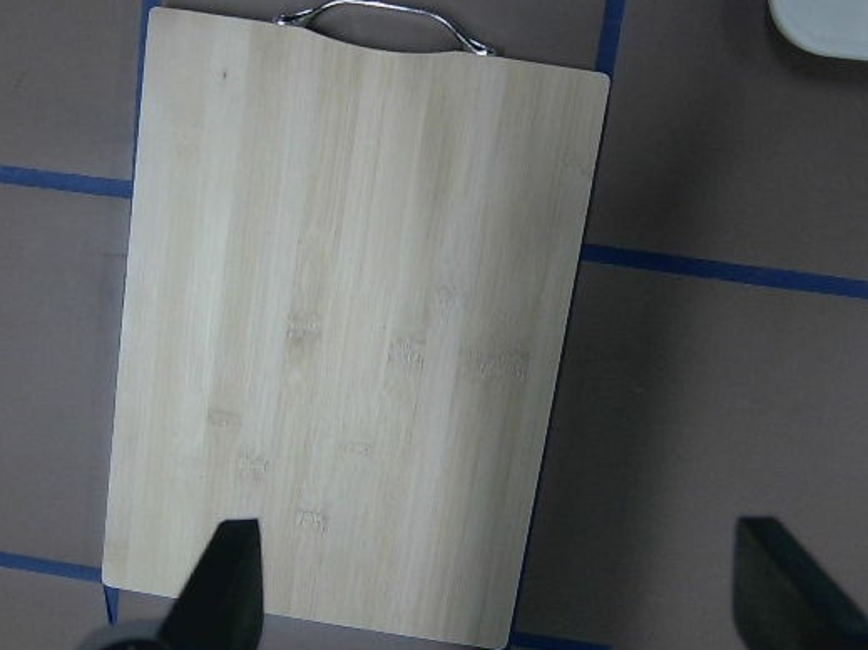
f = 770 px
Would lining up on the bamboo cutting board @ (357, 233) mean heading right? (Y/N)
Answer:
N
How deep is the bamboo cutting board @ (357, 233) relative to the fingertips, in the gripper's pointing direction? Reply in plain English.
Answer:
The approach-axis offset between the TCP and the bamboo cutting board @ (357, 233) is 25.7 cm.
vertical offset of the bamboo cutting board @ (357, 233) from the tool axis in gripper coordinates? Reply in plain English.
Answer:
The up/down move of the end effector in its own frame that lines it up with the bamboo cutting board @ (357, 233) is 4.5 cm up.
